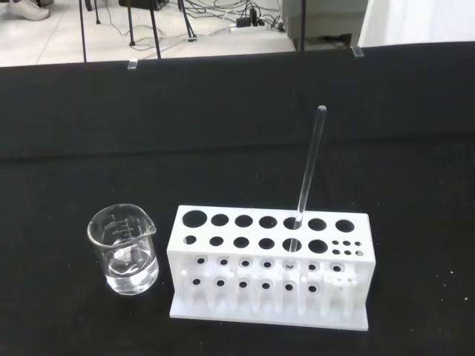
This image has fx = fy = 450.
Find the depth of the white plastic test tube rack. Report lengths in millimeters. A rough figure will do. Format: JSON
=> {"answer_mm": 520}
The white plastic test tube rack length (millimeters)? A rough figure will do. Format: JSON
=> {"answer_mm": 226}
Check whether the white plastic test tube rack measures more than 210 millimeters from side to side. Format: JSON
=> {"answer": false}
